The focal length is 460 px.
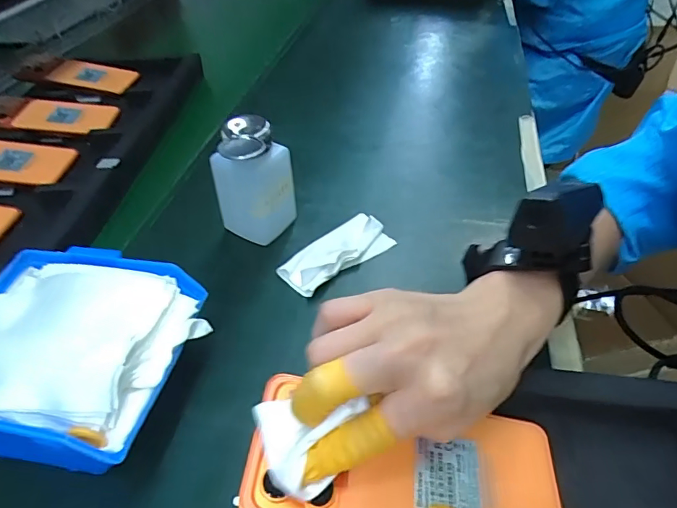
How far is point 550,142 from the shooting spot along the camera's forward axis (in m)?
1.073

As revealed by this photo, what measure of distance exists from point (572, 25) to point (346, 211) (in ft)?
2.574

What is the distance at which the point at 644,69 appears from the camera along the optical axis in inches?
40.10

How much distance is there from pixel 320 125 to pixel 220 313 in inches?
11.71

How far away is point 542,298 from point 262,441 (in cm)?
16.9

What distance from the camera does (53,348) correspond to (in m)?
0.265

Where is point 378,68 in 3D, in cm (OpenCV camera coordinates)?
(6.0, -27.9, 68.6)

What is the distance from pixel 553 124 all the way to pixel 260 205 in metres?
0.906

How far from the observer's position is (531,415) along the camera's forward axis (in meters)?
0.285

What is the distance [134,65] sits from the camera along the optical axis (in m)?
0.668

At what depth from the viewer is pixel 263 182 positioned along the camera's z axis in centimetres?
37.6

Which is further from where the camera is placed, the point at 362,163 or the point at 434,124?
the point at 434,124

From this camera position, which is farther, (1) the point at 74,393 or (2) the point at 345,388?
(1) the point at 74,393

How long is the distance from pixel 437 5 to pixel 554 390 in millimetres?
780

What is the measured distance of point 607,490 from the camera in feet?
0.834

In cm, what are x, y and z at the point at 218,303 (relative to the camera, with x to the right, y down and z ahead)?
(-9.8, 4.0, 37.0)

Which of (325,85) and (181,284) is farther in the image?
(325,85)

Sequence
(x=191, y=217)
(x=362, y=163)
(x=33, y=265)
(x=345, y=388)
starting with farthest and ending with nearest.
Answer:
1. (x=362, y=163)
2. (x=191, y=217)
3. (x=33, y=265)
4. (x=345, y=388)

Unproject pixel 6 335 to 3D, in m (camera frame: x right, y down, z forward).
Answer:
(-0.196, 0.048, 0.269)

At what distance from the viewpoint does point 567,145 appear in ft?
3.542

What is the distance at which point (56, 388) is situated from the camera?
0.817 feet

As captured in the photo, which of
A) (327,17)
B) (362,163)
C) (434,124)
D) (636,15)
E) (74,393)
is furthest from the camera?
(636,15)
